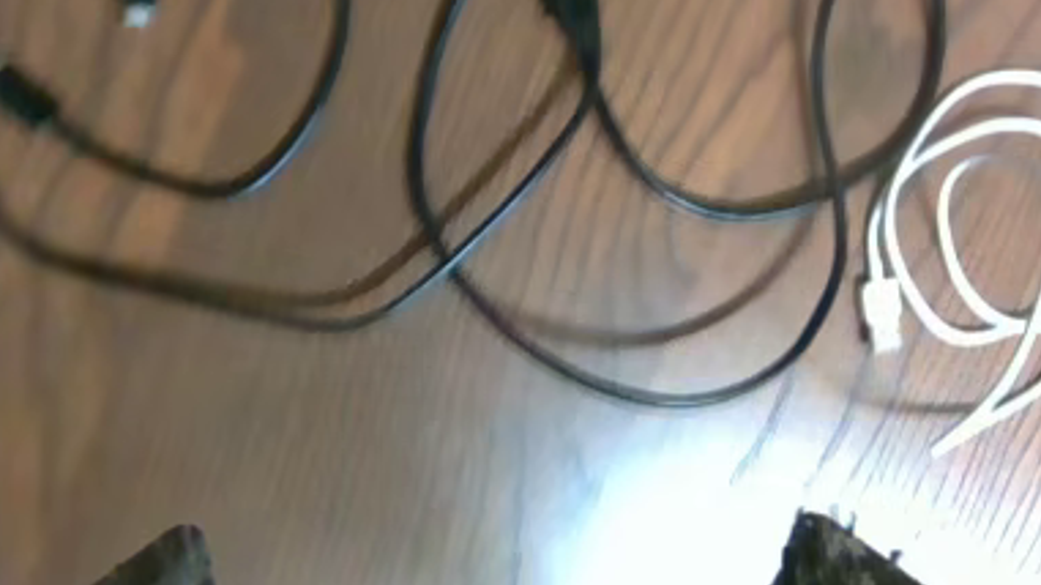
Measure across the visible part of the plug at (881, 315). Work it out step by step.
Real span ~ 3.0 cm
Edges: (881, 277), (881, 354)
Apparent span = 354 - 277 = 77 px
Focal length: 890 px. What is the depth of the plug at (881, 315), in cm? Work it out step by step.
Distance = focal length * real span / apparent span = 890 * 3.0 / 77 = 34.7 cm
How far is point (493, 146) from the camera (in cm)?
31.8
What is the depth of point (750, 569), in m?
0.346
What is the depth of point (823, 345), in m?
0.340
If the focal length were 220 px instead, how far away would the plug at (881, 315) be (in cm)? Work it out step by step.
Distance = focal length * real span / apparent span = 220 * 3.0 / 77 = 8.6 cm
